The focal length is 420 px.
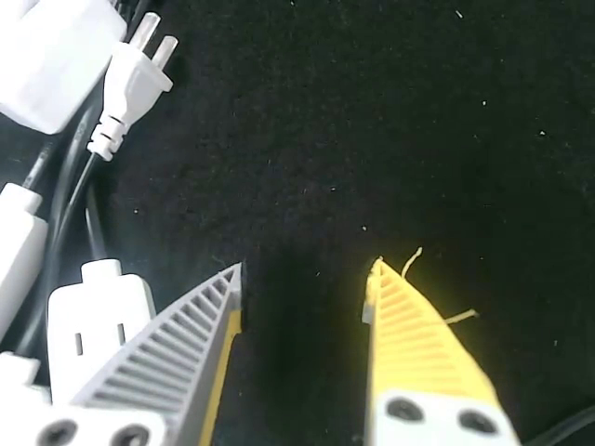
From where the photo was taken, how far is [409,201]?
0.530ft

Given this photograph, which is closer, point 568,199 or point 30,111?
point 30,111

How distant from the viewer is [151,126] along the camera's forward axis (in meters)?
0.160

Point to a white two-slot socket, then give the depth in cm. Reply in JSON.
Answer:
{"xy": [92, 312], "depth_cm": 12.6}

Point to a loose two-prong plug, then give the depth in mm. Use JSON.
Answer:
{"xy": [129, 78], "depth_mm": 143}

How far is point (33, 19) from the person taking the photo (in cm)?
13.5

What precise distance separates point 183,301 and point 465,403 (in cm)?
7.0

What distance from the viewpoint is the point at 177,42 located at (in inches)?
6.32

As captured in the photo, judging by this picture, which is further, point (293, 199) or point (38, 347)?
point (293, 199)

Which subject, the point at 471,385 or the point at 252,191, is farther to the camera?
the point at 252,191

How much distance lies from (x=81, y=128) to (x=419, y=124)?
0.126 meters

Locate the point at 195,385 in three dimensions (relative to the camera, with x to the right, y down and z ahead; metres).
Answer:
(-0.018, 0.034, 0.086)

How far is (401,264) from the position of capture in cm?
15.5

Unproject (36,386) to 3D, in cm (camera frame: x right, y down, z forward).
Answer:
(-7.6, 5.1, 12.8)

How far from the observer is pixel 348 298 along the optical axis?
15.0 centimetres

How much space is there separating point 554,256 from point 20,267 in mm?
186

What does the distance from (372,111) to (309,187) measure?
0.136 feet

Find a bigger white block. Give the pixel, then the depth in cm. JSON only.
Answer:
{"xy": [51, 42], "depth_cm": 13.1}

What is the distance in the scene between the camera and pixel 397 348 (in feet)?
0.317

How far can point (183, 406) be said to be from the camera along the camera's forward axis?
0.080 m
